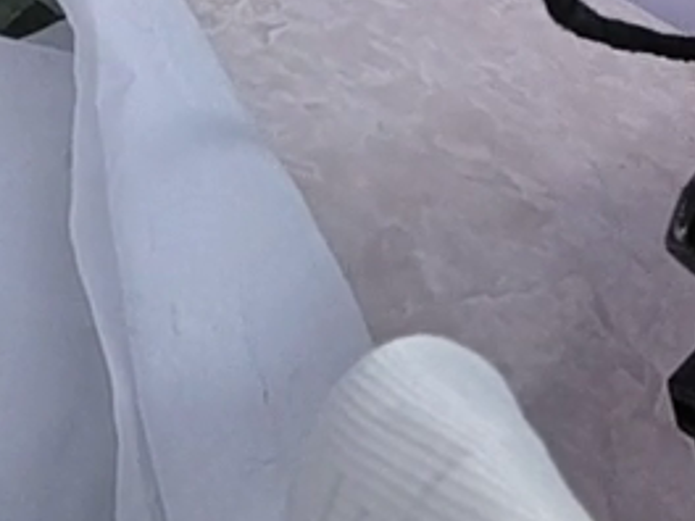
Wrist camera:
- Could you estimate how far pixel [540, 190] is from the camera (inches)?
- approximately 14.6 inches
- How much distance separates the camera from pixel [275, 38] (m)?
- approximately 0.409 metres
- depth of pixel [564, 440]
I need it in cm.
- approximately 26.3 centimetres
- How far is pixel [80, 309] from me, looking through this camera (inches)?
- approximately 6.7 inches
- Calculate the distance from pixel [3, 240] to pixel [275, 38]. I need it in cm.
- approximately 26.0 centimetres
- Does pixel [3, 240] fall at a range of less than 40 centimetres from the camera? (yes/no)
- yes
